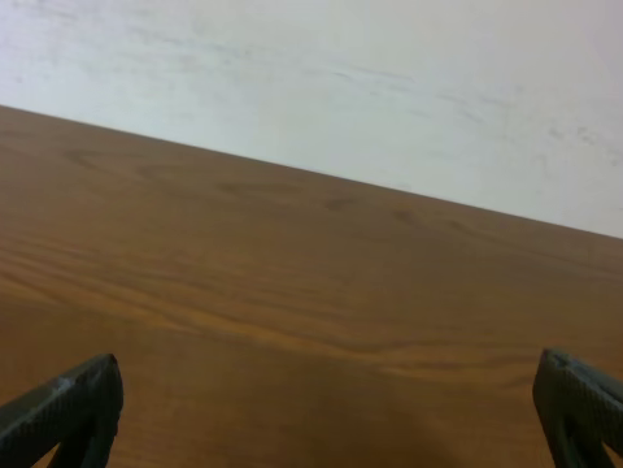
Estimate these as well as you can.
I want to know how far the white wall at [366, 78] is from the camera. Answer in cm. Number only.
54.5
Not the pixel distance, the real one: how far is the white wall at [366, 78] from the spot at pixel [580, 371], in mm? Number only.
519
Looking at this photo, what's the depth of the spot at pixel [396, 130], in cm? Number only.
57.4
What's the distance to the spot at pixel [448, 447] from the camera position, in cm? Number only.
27.5
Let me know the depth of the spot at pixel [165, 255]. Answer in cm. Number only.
39.2
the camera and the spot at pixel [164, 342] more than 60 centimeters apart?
Nope
